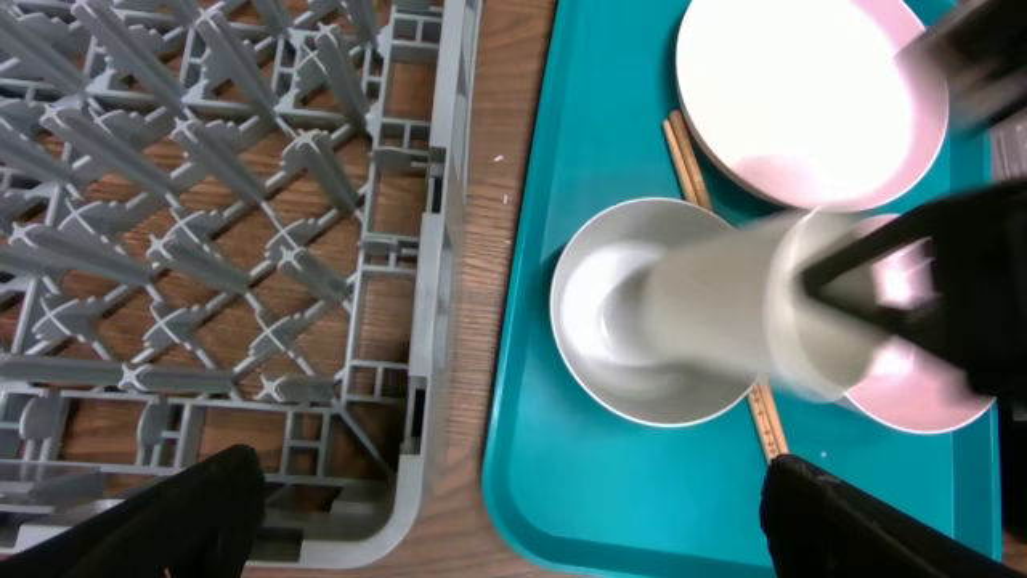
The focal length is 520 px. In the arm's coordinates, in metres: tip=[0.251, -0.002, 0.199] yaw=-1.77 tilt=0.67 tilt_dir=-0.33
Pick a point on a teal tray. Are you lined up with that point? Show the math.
Teal tray: pixel (621, 498)
Where the gripper would land if lowered vertically: (475, 424)
Error right in the picture ≈ 0.084 m
Error up in the picture ≈ -0.040 m
Picture right, in the arm's axes = (cos(yaw), sin(yaw)) = (cos(-1.77), sin(-1.77)) = (-0.198, -0.980)
Picture up, in the arm's axes = (-sin(yaw), cos(yaw)) = (0.980, -0.198)
Move = error right × picture right + error up × picture up = 0.084 × (-0.198, -0.980) + (-0.040) × (0.980, -0.198) = (-0.056, -0.074) m
Goal = tip + move = (0.251, -0.002) + (-0.056, -0.074) = (0.195, -0.076) m
Distance to move = √((-0.056)² + (-0.074)²) = 0.093 m
Lined up (within 0.02 m)? 0.093 ≥ 0.02, so no
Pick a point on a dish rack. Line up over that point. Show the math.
Dish rack: pixel (162, 90)
Where the gripper would land if lowered vertically: (475, 424)
Error right in the picture ≈ -0.173 m
Error up in the picture ≈ 0.174 m
Picture right, in the arm's axes = (cos(yaw), sin(yaw)) = (cos(-1.77), sin(-1.77)) = (-0.198, -0.980)
Picture up, in the arm's axes = (-sin(yaw), cos(yaw)) = (0.980, -0.198)
Move = error right × picture right + error up × picture up = -0.173 × (-0.198, -0.980) + 0.174 × (0.980, -0.198) = (0.205, 0.135) m
Goal = tip + move = (0.251, -0.002) + (0.205, 0.135) = (0.456, 0.133) m
Distance to move = √(0.205² + 0.135²) = 0.245 m
Already lined up (within 0.02 m)? 0.245 ≥ 0.02, so no
